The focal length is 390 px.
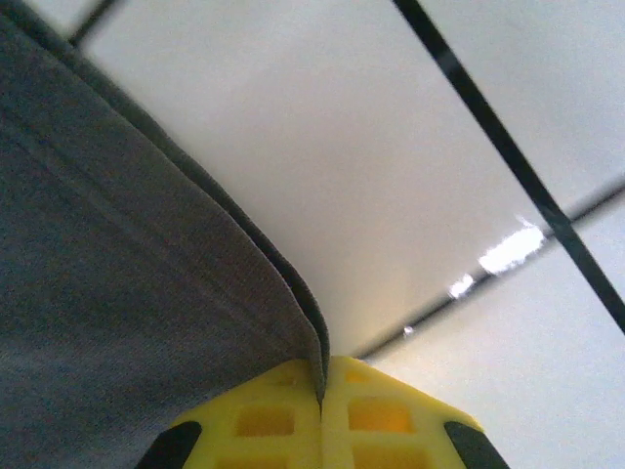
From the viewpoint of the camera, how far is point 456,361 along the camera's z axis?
99 mm

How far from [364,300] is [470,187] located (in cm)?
3.6

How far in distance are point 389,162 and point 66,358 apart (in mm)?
95

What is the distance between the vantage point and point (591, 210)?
0.086 meters

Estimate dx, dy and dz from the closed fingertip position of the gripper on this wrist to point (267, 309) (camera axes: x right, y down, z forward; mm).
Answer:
(-13, -17, 2)

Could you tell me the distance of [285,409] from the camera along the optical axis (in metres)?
0.069

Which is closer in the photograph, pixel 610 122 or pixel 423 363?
pixel 610 122

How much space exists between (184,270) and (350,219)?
0.136ft

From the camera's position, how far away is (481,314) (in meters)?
0.095

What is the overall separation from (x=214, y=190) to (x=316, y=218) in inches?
0.97

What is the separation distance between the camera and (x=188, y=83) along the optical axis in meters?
0.084

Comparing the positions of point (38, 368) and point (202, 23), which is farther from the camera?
point (38, 368)

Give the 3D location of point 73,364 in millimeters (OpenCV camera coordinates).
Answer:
(-62, 33, 100)

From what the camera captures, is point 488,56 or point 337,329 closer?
point 488,56

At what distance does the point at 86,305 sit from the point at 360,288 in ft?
0.224

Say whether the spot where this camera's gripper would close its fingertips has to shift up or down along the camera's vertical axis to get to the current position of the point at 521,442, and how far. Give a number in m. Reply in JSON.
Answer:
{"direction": "down", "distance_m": 0.022}

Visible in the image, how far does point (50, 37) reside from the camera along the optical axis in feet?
0.267

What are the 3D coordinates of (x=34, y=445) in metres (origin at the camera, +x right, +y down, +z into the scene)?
(-0.079, 0.059, 0.109)

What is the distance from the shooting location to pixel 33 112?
0.273ft

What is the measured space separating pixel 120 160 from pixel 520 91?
0.088 m

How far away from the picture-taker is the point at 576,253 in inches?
3.50

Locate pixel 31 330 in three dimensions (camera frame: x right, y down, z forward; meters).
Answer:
(-0.071, 0.023, 0.097)

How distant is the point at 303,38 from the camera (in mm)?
79

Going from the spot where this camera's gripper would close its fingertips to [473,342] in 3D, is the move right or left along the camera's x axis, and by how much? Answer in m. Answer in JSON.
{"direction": "right", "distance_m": 0.039}

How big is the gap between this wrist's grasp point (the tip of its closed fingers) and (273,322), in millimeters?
18
